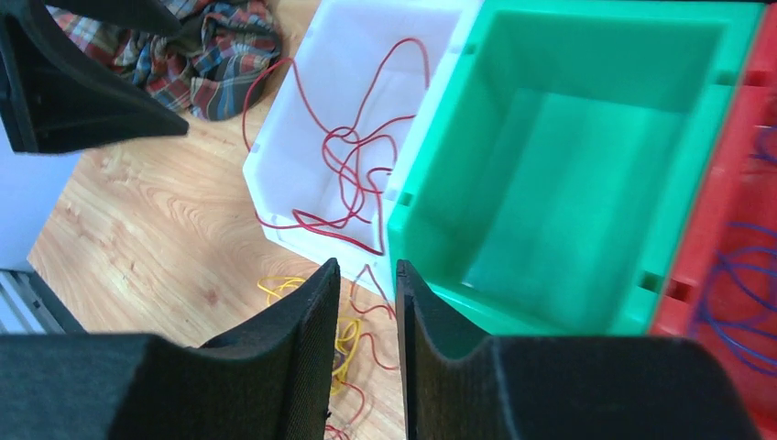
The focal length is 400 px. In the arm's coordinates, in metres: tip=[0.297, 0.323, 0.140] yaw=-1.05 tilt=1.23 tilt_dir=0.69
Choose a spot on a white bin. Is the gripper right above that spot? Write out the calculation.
White bin: pixel (357, 27)
Going straight down, the gripper lands at: (458, 303)
Offset right in the image ≈ -0.048 m
Offset up in the image ≈ 0.194 m
Image right, in the arm's axes = (cos(yaw), sin(yaw)) = (cos(-1.05), sin(-1.05)) = (0.498, -0.867)
Image up, in the arm's axes = (-sin(yaw), cos(yaw)) = (0.867, 0.498)
Move = offset right × image right + offset up × image up = -0.048 × (0.498, -0.867) + 0.194 × (0.867, 0.498) = (0.144, 0.138) m
Target = tip + move = (0.297, 0.323) + (0.144, 0.138) = (0.441, 0.461) m
Distance to move = √(0.144² + 0.138²) = 0.199 m
Lined up (within 0.02 m)? 0.199 ≥ 0.02, so no
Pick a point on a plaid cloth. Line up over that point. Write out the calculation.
Plaid cloth: pixel (195, 68)
Going straight down, the gripper lands at: (458, 303)
Offset right in the image ≈ -0.264 m
Offset up in the image ≈ 0.255 m
Image right, in the arm's axes = (cos(yaw), sin(yaw)) = (cos(-1.05), sin(-1.05)) = (0.498, -0.867)
Image up, in the arm's axes = (-sin(yaw), cos(yaw)) = (0.867, 0.498)
Move = offset right × image right + offset up × image up = -0.264 × (0.498, -0.867) + 0.255 × (0.867, 0.498) = (0.090, 0.356) m
Target = tip + move = (0.297, 0.323) + (0.090, 0.356) = (0.387, 0.679) m
Distance to move = √(0.090² + 0.356²) = 0.367 m
Already lined up (within 0.02 m)? 0.367 ≥ 0.02, so no
